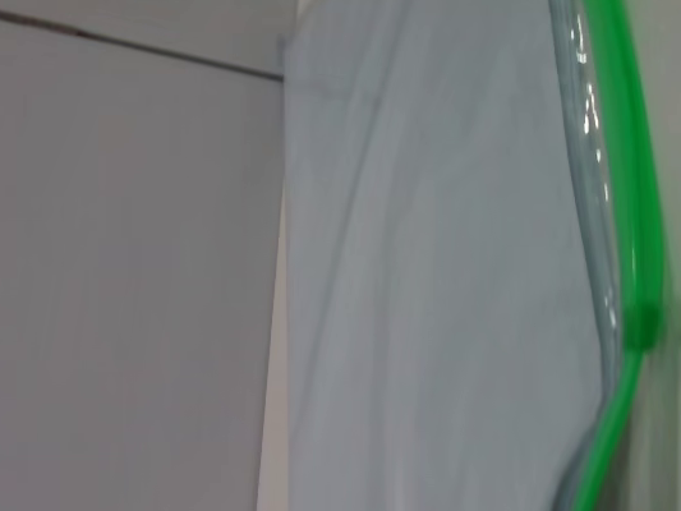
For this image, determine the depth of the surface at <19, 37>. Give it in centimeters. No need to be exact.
39 centimeters.

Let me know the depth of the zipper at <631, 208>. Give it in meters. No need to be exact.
0.20 meters.

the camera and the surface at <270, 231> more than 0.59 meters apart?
No.

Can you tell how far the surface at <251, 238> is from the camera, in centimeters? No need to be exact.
45 centimeters.

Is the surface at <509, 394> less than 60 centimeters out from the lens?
Yes.

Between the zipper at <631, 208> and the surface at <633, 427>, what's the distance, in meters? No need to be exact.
0.06 meters.

